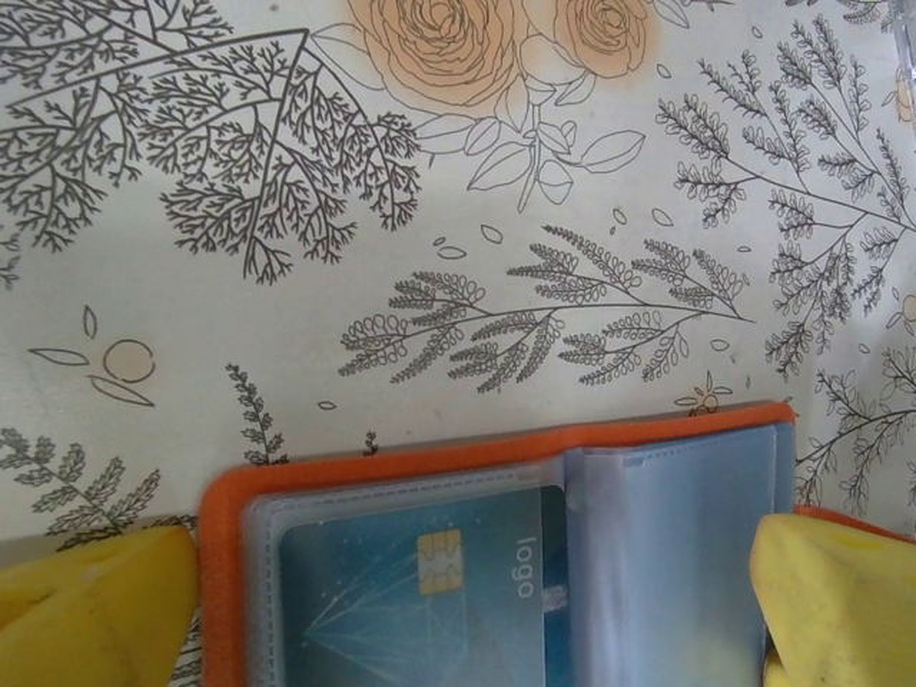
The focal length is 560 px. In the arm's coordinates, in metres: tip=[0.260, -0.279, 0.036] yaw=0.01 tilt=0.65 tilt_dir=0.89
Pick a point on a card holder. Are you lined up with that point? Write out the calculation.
Card holder: pixel (430, 461)
Going straight down, the gripper lands at: (454, 535)
Offset right in the image ≈ 0.000 m
Offset up in the image ≈ 0.011 m
Image right, in the arm's axes = (cos(yaw), sin(yaw)) = (cos(0.01), sin(0.01)) = (1.000, 0.010)
Image up, in the arm's axes = (-sin(yaw), cos(yaw)) = (-0.010, 1.000)
Move = offset right × image right + offset up × image up = 0.000 × (1.000, 0.010) + 0.011 × (-0.010, 1.000) = (0.000, 0.011) m
Goal = tip + move = (0.260, -0.279) + (0.000, 0.011) = (0.260, -0.268) m
Distance to move = √(0.000² + 0.011²) = 0.011 m
Lined up (within 0.02 m)? 0.011 < 0.02, so yes
